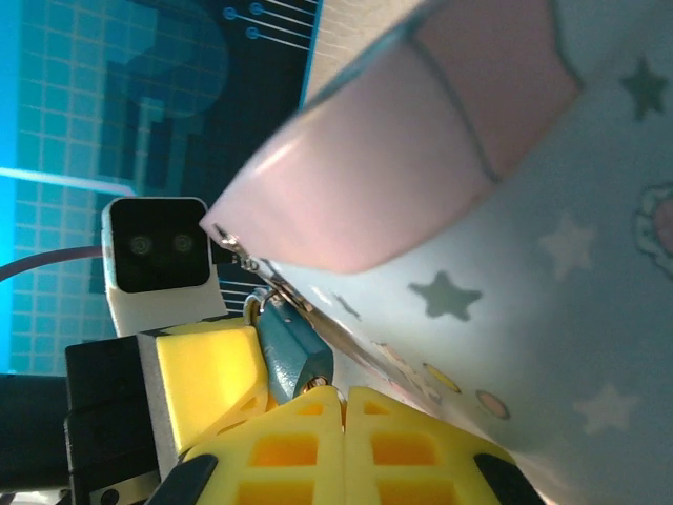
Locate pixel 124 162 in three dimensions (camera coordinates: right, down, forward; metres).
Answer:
(-0.346, -0.153, 0.663)

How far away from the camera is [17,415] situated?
194 millimetres

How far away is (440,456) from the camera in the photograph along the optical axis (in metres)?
0.066

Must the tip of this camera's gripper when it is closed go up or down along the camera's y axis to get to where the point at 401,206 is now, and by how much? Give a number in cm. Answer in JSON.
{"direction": "up", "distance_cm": 4.1}

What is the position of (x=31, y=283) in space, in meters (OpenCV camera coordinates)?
(-0.502, 0.044, 0.666)

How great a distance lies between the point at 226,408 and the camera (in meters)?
0.108

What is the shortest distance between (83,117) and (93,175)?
88 millimetres

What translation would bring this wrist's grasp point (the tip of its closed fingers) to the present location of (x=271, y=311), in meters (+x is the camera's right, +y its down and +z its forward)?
(-0.019, -0.020, 0.018)

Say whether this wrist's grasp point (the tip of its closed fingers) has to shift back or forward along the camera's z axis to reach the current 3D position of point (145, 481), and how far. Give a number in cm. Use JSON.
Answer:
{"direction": "forward", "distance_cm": 6.2}

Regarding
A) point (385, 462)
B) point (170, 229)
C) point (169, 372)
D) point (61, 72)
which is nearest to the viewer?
point (385, 462)

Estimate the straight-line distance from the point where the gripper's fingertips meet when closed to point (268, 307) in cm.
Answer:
3.5

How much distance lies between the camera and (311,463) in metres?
0.067

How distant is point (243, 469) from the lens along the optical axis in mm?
61

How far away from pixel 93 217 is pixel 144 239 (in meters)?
0.586

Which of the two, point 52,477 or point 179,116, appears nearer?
point 52,477

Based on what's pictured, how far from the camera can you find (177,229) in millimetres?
187

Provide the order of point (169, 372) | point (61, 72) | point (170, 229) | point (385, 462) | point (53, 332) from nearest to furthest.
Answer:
1. point (385, 462)
2. point (169, 372)
3. point (170, 229)
4. point (61, 72)
5. point (53, 332)

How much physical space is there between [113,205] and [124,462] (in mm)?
102

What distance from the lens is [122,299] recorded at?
0.177m

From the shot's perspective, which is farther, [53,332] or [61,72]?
[53,332]

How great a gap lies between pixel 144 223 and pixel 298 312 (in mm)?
107

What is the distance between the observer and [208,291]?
195mm

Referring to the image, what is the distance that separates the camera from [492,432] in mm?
76

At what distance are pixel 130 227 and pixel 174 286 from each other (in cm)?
3.2

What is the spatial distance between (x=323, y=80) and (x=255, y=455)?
1.823 feet

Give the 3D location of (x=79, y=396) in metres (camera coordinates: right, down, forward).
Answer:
(-0.096, 0.051, 0.151)

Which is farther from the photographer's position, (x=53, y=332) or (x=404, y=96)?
(x=53, y=332)
